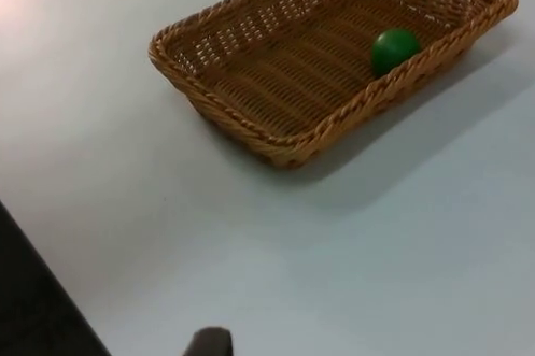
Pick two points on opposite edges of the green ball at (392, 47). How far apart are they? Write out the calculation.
Actual span ≈ 4.1 cm
Edge pixels: (371, 62), (412, 34)
Span in pixels = sqrt((412 - 371)^2 + (62 - 34)^2) = 50 px
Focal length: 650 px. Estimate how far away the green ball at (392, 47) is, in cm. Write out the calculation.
Depth = focal length * actual span / span in pixels = 650 * 4.1 / 50 = 53.3 cm
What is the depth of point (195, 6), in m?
0.722
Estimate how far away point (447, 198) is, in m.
0.511
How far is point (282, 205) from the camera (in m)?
0.519
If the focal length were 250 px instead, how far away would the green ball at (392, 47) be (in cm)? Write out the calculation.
Depth = focal length * actual span / span in pixels = 250 * 4.1 / 50 = 20.5 cm
